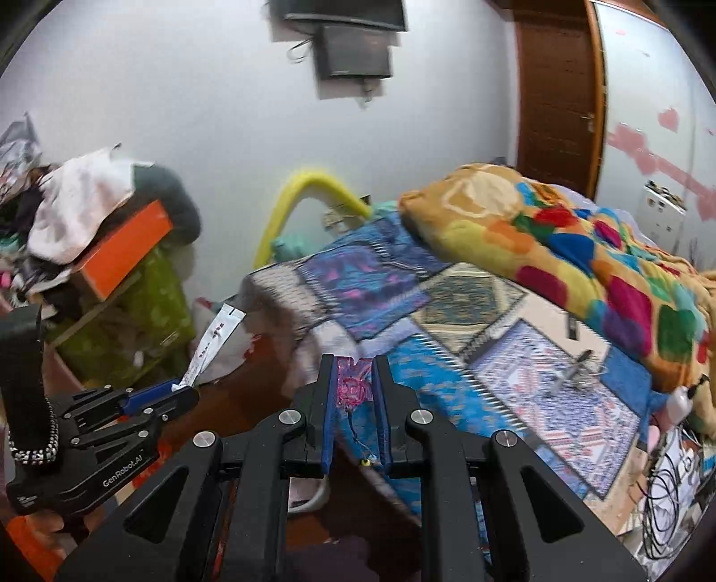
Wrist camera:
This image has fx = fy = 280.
From the camera's point of view, is the orange box at (120, 250) more than 10 in away? Write 1 for yes and 0 for no.

1

distance from camera to the small pink wrapper at (351, 387) (inches)? Reply in plain English.

Seen from the camera, the small pink wrapper at (351, 387) lies at a depth of 4.8 in.

Would the bright patchwork blanket at (581, 250) be more than 40 in from the camera in this shot? Write 1 for yes and 0 for no.

0

Would the blue patterned cover at (447, 381) be farther from the viewpoint than the green box at (148, 323)? Write 1 for yes and 0 for no.

0

Find out if point (432, 276) is farther than 9.8 in from the camera
Write 1 for yes and 0 for no.

1

What is the range offset of point (236, 231) behind point (160, 114) (inches)? Reply in plain English.

Relative to point (160, 114), point (236, 231) is further back by 17.7 in.

The tiny charm at (365, 459) and point (501, 100): which is further from the camera? Reply in plain English.

When the tiny charm at (365, 459) and point (501, 100) are compared by camera distance, the farther is point (501, 100).

More than 19 in between the camera and point (206, 274)? Write 1 for yes and 0 for no.

1

